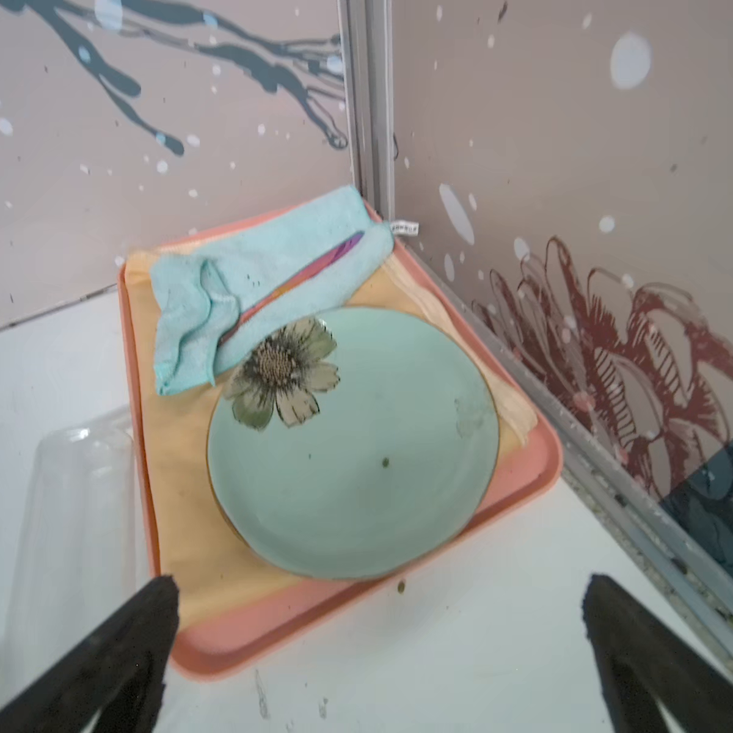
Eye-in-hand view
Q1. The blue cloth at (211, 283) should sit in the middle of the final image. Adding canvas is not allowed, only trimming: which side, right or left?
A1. right

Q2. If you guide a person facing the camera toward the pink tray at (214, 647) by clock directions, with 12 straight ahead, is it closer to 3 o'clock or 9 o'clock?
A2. 3 o'clock

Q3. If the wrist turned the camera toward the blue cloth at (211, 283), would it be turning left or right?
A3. left

